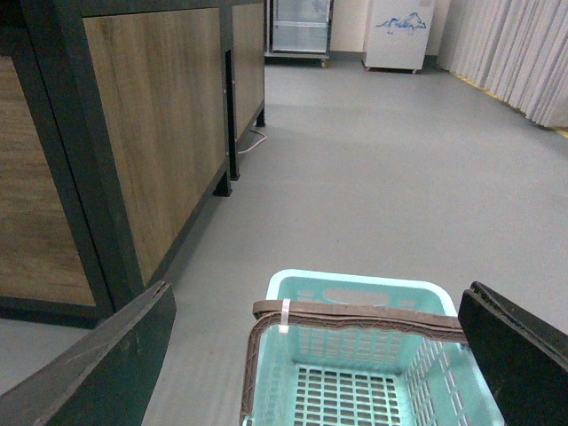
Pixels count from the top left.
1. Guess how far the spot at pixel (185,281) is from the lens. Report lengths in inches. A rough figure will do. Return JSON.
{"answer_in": 32}
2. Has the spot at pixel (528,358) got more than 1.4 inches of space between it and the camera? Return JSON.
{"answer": true}
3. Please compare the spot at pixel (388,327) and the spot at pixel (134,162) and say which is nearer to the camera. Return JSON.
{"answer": "spot at pixel (388,327)"}
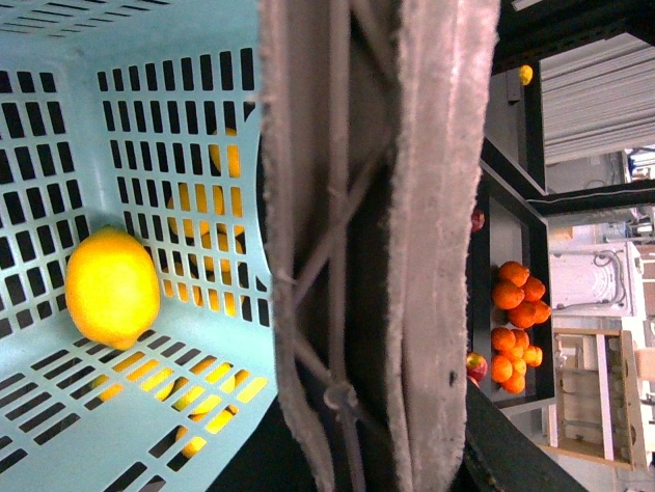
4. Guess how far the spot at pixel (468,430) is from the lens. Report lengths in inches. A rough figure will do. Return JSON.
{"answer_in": 3}
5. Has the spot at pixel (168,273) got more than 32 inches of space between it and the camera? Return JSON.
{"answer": false}
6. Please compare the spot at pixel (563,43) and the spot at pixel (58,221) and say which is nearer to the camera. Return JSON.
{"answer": "spot at pixel (58,221)"}
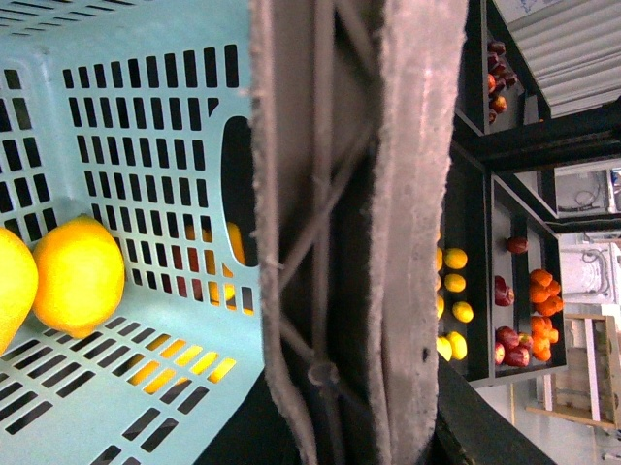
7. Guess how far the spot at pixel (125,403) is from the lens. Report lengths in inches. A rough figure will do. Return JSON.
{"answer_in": 10}
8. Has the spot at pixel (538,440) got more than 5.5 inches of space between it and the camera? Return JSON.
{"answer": false}
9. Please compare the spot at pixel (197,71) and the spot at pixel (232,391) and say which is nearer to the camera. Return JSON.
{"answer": "spot at pixel (232,391)"}
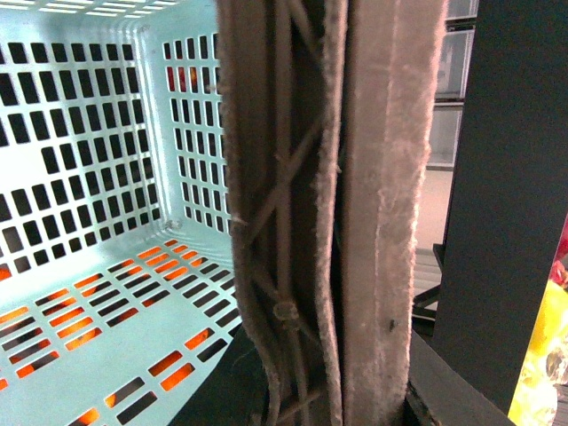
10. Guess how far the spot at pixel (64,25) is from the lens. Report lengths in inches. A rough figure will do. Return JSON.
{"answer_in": 10}
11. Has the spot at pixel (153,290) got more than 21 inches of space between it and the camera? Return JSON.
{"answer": false}
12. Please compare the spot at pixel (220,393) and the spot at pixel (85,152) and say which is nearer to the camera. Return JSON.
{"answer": "spot at pixel (220,393)"}
